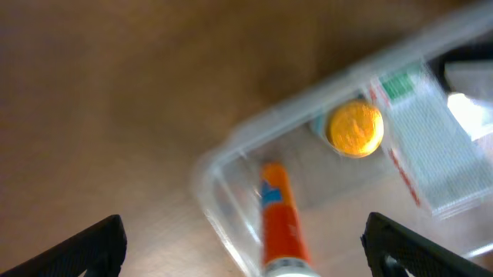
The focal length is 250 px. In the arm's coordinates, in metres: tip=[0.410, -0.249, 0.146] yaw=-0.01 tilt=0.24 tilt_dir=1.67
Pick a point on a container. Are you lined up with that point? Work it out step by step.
Container: at (347, 188)
Spot straight below the gripper: (251, 140)
Offset right in the picture ≈ 0.098 m
Offset up in the picture ≈ -0.048 m
Picture right, in the arm's axes = (cos(yaw), sin(yaw)) = (cos(-0.01), sin(-0.01)) = (1.000, -0.010)
Picture up, in the arm's axes = (-sin(yaw), cos(yaw)) = (0.010, 1.000)
Move = offset right × picture right + offset up × picture up = 0.098 × (1.000, -0.010) + (-0.048) × (0.010, 1.000) = (0.098, -0.049) m
New position = tip + move = (0.410, -0.249) + (0.098, -0.049) = (0.508, -0.298) m
Distance to move = √(0.098² + (-0.049)²) = 0.110 m
Lined up (within 0.02 m)? 0.110 ≥ 0.02, so no
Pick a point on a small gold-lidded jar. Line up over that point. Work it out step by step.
Small gold-lidded jar: at (355, 126)
Spot straight below the gripper: (251, 140)
Offset right in the picture ≈ 0.077 m
Offset up in the picture ≈ 0.025 m
Picture right, in the arm's axes = (cos(yaw), sin(yaw)) = (cos(-0.01), sin(-0.01)) = (1.000, -0.010)
Picture up, in the arm's axes = (-sin(yaw), cos(yaw)) = (0.010, 1.000)
Move = offset right × picture right + offset up × picture up = 0.077 × (1.000, -0.010) + 0.025 × (0.010, 1.000) = (0.077, 0.024) m
New position = tip + move = (0.410, -0.249) + (0.077, 0.024) = (0.487, -0.225) m
Distance to move = √(0.077² + 0.024²) = 0.081 m
Lined up before the move (within 0.02 m)? 0.081 ≥ 0.02, so no
